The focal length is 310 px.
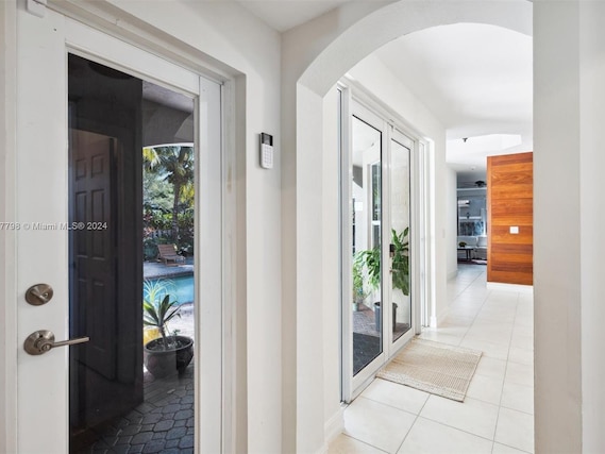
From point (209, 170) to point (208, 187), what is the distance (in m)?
0.08

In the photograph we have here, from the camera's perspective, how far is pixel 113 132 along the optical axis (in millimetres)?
1227

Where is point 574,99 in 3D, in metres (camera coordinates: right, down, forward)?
(0.84, -0.39, 0.93)

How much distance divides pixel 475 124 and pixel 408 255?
2306mm

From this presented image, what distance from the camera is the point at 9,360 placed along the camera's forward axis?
0.92m

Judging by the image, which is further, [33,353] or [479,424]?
[479,424]

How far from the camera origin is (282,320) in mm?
1705

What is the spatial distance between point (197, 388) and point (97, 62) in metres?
1.43

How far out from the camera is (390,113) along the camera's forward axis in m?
2.99

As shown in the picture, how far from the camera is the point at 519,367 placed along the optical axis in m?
2.83

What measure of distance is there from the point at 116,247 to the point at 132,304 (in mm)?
255

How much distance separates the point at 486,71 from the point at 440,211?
1.89m

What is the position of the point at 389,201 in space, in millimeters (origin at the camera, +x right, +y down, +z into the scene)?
(888, -259, 3103)

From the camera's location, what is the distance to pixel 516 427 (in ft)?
6.61

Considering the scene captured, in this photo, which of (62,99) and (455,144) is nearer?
(62,99)

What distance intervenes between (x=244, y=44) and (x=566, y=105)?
4.43ft

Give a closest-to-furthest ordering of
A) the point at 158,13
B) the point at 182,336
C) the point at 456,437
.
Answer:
1. the point at 158,13
2. the point at 182,336
3. the point at 456,437

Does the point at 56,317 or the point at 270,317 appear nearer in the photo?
the point at 56,317

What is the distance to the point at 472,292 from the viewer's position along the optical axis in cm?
587

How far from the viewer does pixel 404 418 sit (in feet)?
7.10

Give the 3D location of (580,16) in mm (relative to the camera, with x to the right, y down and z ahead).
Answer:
(858, -650, 927)

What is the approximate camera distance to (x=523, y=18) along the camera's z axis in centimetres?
126

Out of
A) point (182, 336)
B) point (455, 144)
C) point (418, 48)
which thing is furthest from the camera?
point (455, 144)
